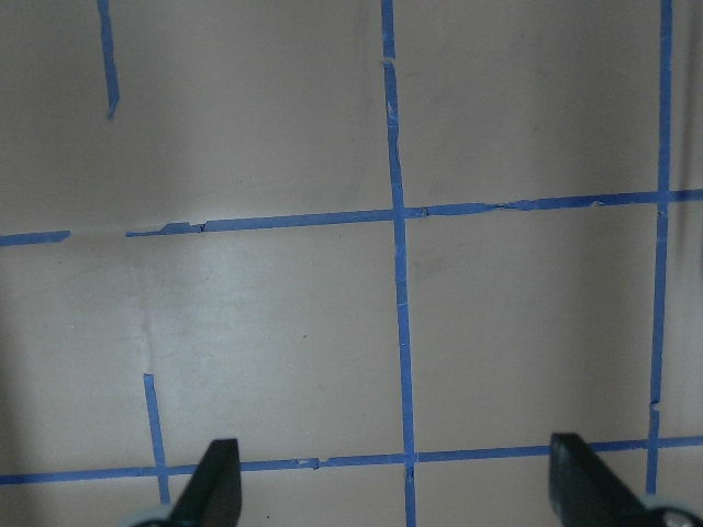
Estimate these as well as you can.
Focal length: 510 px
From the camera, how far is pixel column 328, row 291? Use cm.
About 47.3 cm.
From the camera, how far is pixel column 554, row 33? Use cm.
About 43.4 cm.
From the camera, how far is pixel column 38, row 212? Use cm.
About 46.4 cm.
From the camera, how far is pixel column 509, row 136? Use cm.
About 44.8 cm.
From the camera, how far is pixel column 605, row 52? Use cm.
About 43.6 cm.
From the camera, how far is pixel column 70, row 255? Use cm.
About 47.0 cm.
